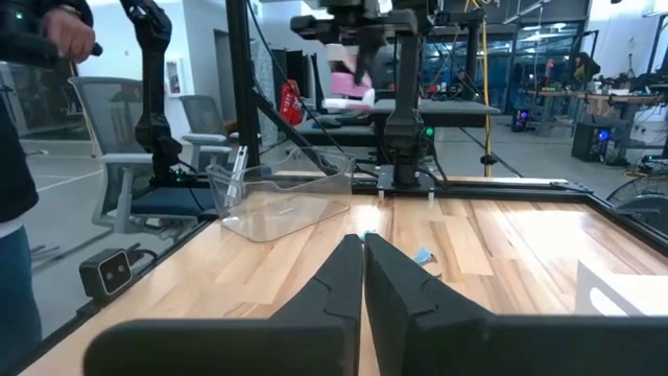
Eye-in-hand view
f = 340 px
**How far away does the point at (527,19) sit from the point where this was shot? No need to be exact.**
4.6 m

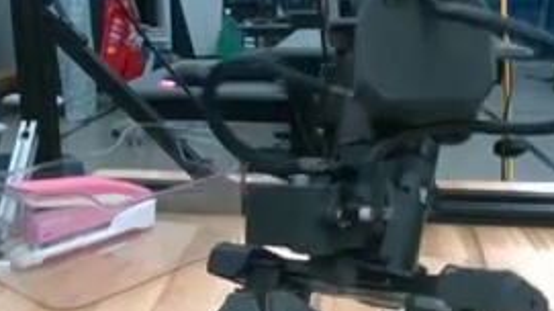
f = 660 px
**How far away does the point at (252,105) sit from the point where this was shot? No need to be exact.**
1.3 m

